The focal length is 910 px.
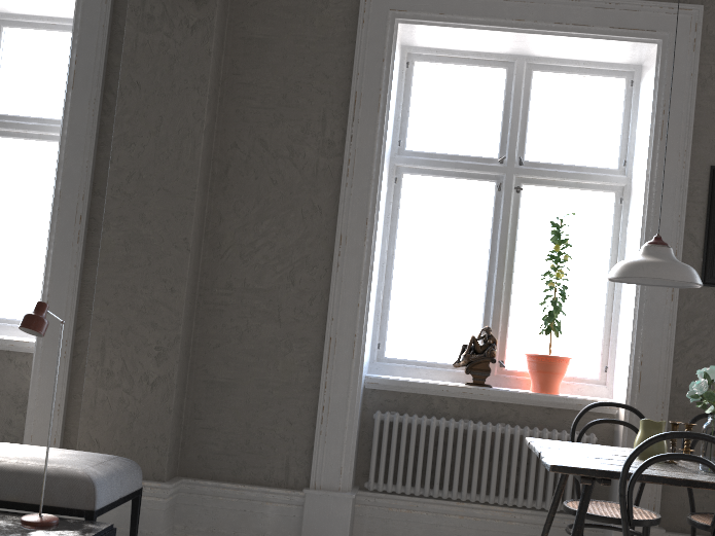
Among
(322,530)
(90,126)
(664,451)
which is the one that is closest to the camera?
(664,451)

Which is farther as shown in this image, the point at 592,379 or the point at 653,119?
the point at 592,379

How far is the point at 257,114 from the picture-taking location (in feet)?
15.9

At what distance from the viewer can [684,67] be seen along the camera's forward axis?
15.2 feet

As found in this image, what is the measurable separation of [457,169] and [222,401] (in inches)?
71.1

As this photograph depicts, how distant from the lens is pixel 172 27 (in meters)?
4.72

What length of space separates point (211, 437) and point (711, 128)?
3031 millimetres

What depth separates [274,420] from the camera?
472 centimetres

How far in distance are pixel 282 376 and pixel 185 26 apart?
1.86m

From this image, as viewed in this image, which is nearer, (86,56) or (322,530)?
(322,530)

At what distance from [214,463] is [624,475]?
2.38m

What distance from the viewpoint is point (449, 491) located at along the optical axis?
15.6ft

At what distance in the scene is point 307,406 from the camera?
4.71 metres

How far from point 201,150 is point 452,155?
4.61ft

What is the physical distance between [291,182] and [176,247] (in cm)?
69

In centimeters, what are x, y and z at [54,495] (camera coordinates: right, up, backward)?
(-121, -91, -367)

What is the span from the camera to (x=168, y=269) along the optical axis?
463 cm

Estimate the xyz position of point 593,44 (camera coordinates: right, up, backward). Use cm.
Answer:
(124, 118, -480)

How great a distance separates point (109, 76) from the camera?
4.94 m

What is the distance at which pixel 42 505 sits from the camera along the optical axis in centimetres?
367

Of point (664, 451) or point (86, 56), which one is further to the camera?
point (86, 56)

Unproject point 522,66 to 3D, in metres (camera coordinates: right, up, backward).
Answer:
(0.92, 1.13, -5.11)

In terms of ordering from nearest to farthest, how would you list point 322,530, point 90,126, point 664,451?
point 664,451 < point 322,530 < point 90,126
